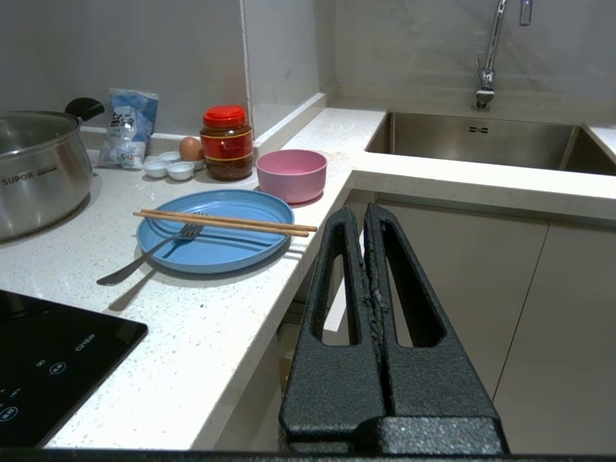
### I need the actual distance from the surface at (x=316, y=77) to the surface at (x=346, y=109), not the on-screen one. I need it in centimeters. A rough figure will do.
13 cm

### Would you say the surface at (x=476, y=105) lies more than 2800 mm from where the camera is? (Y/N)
N

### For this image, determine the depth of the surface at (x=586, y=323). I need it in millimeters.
810 mm

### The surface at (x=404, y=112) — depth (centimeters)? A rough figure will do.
118 cm

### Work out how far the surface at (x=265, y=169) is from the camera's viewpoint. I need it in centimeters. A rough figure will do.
69 cm

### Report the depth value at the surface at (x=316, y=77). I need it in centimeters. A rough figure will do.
109 cm

